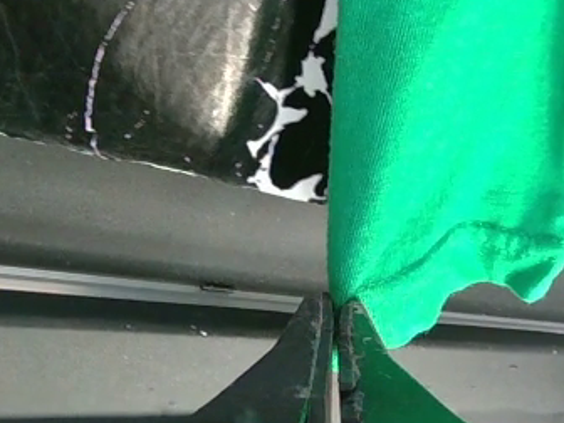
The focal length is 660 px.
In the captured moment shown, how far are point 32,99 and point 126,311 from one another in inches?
2.41

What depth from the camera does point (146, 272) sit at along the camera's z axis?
7.03 inches

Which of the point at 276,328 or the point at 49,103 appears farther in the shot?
the point at 276,328

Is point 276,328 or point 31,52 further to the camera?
point 276,328

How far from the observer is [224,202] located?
0.581 ft

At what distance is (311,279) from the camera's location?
0.208m

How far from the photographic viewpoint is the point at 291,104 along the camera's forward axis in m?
0.150

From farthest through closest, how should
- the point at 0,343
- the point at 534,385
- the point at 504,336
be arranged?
the point at 534,385 → the point at 504,336 → the point at 0,343

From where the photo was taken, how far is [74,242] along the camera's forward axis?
16.3cm

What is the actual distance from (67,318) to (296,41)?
0.082 m

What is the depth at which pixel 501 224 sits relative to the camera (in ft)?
0.581

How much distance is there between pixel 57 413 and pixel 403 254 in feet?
0.309

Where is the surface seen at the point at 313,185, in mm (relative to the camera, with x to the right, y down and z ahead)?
(8, -6, 165)

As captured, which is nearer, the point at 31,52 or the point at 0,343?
the point at 31,52

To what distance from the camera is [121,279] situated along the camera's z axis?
0.574 feet

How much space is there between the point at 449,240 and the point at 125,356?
0.285 ft

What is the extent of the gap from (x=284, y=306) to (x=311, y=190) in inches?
2.05

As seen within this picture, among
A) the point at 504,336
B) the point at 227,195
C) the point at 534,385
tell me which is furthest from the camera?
the point at 534,385

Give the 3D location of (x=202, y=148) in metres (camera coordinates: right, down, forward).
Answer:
(-0.017, -0.014, 0.146)

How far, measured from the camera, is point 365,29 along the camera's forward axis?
130 mm

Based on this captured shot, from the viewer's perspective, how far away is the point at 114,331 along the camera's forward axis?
0.162 m

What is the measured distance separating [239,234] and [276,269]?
0.020 metres

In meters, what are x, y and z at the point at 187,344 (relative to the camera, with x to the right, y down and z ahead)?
(-0.025, 0.035, 0.174)
